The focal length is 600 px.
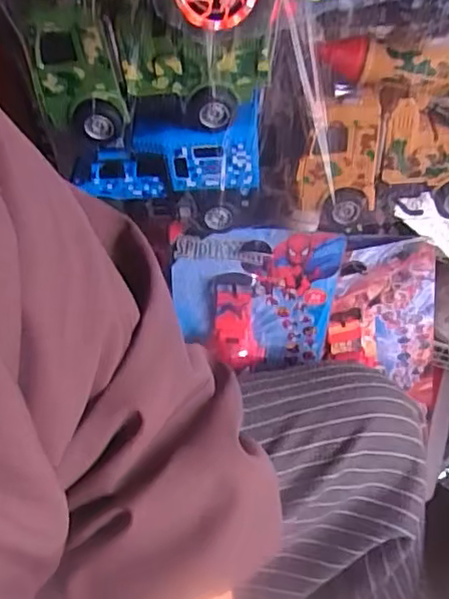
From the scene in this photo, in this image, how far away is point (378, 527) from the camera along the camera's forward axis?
0.45 meters

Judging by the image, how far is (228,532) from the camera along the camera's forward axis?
0.29 metres

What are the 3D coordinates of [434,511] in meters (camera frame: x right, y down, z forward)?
(0.265, 0.271, 0.752)

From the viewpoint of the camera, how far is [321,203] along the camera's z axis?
0.44 metres

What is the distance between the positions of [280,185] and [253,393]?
0.541ft

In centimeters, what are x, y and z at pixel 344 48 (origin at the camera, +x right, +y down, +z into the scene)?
(7.4, -15.5, 39.8)

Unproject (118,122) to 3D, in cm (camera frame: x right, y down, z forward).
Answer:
(-7.0, -11.4, 40.7)

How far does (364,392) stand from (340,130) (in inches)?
7.63

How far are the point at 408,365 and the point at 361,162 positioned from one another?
274mm

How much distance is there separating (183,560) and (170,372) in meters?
0.09

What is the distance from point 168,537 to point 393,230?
1.103ft

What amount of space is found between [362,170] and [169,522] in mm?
265

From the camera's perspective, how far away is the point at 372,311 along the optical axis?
56.2 centimetres

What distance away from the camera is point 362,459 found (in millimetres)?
444

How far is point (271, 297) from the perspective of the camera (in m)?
0.53

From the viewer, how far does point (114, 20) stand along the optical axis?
0.36m

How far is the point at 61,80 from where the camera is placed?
382 millimetres

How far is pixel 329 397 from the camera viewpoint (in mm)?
460
